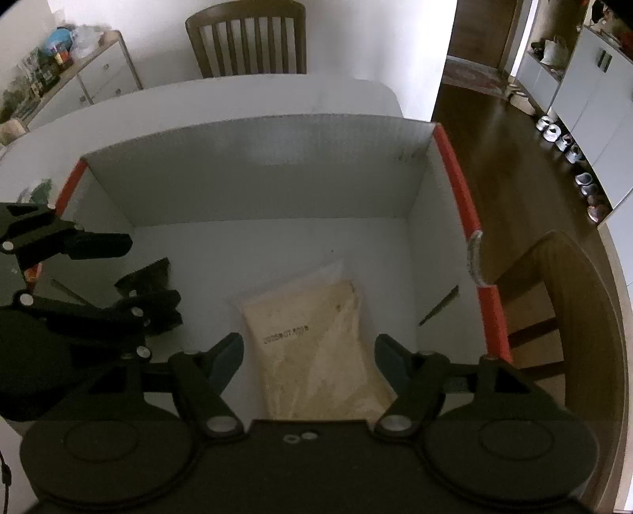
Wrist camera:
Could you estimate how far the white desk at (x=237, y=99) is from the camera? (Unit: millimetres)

About 359mm.

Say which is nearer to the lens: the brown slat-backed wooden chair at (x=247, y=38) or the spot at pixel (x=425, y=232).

The spot at pixel (x=425, y=232).

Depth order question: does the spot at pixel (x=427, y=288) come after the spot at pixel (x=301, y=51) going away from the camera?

No.

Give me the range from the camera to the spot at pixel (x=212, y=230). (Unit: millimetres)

About 254mm.

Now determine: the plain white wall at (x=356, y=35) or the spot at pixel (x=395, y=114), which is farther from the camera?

The plain white wall at (x=356, y=35).

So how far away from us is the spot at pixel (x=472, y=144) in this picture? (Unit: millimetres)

About 1393mm.

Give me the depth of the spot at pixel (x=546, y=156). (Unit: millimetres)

About 1364mm.

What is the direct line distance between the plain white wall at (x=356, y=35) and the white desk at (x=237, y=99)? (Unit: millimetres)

About 776mm.

